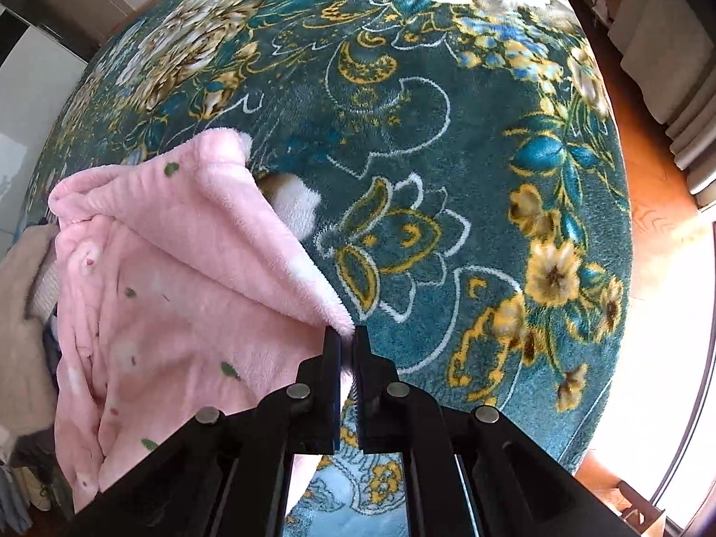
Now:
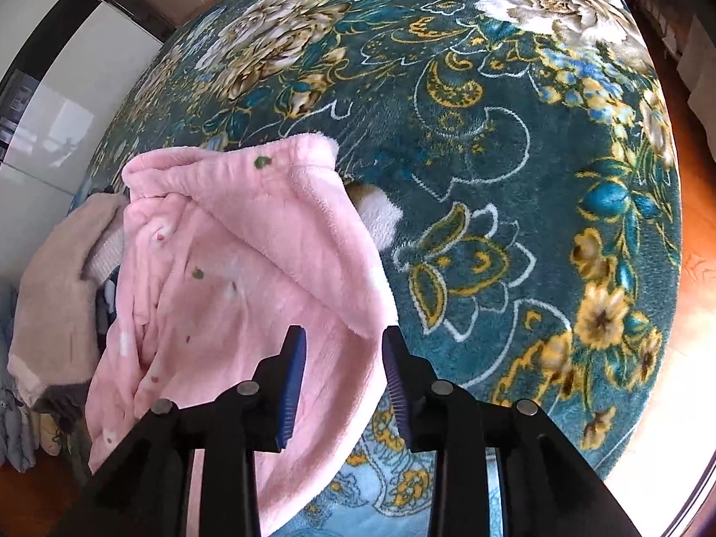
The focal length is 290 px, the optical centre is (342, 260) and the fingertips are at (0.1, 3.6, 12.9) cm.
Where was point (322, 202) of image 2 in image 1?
[226, 199]
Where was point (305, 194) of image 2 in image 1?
[209, 194]
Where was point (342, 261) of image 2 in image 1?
[258, 257]
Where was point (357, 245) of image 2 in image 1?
[269, 237]
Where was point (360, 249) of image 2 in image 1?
[273, 241]
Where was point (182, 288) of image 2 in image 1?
[118, 312]
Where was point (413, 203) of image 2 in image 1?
[330, 185]
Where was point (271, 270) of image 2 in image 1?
[197, 278]
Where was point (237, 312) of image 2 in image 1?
[176, 327]
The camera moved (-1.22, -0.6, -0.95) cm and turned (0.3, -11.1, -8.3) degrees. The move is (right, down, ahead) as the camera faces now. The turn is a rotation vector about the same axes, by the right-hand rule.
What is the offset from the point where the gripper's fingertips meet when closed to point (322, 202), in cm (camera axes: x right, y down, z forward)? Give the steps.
Match in image 1: (226, 199)
Lens distortion: too large to triangulate
Depth: about 16.4 cm
Right of the camera = (x - centre x) * depth / focal length = (322 - 342) * 16.4 / 290 = -1.1 cm
Down from the camera = (y - centre y) * depth / focal length = (202 - 260) * 16.4 / 290 = -3.3 cm
Offset = (right, down, depth) - fingertips = (-1.1, -3.3, 16.4) - (0.1, 3.6, 12.9) = (-1.2, -6.9, 3.5) cm
If I closed now, would that point be between the fingertips? no
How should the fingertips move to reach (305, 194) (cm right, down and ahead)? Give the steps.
Match in image 1: (209, 194)
Lens distortion: too large to triangulate
Depth: about 17.1 cm
Right of the camera: about -2.3 cm
Down from the camera: about -4.0 cm
Offset = (right, down, depth) - fingertips = (-2.3, -4.0, 17.1) - (0.1, 3.6, 12.9) = (-2.4, -7.6, 4.2) cm
If I closed now, would that point be between the fingertips? no
